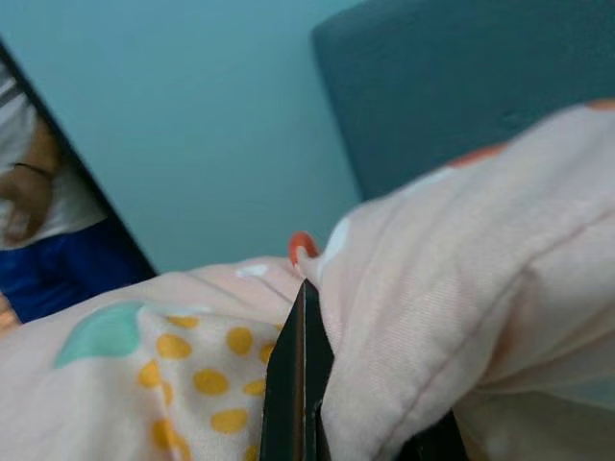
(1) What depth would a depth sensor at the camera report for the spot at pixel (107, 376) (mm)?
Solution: 93
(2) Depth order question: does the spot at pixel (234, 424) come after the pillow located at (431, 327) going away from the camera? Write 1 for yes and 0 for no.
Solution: 1
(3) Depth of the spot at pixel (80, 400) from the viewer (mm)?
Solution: 89
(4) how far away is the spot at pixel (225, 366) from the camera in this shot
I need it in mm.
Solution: 90
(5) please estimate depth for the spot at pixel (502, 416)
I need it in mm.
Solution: 86
